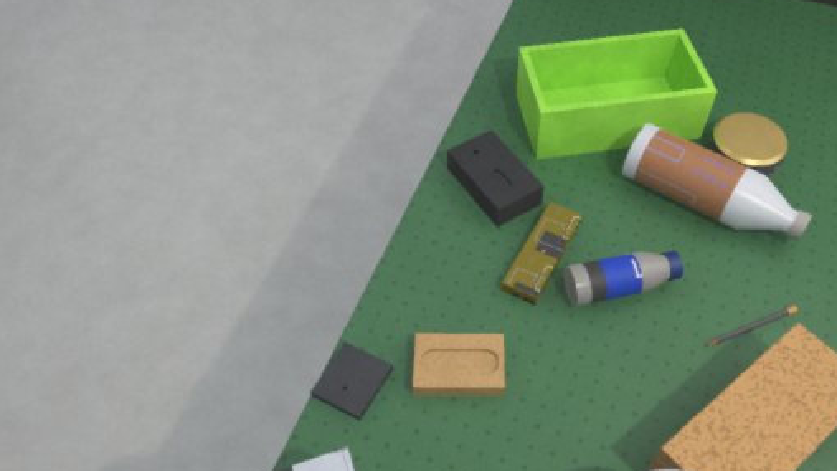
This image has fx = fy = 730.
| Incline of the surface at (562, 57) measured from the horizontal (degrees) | 90 |
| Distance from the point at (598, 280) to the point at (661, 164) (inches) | 6.5 |
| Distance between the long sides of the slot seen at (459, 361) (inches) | 1.1 |
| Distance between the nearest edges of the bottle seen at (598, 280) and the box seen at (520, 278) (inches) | 0.5 |
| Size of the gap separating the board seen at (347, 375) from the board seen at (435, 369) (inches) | 0.8 |
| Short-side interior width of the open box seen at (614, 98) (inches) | 3.8 |
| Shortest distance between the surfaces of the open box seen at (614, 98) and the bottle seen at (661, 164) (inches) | 0.4 |
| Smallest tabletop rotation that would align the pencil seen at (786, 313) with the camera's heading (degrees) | 74 |
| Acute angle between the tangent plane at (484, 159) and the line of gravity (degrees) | 89 |
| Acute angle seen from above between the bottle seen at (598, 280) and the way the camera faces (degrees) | 83 |
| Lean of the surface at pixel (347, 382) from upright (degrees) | 89 |
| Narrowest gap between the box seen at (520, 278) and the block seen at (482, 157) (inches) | 0.5 |
